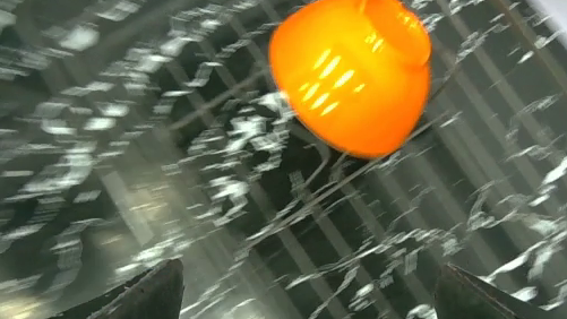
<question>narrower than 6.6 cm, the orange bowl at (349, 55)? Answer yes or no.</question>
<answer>No</answer>
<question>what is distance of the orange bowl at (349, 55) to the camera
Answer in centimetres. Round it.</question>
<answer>I'd say 27 cm.</answer>
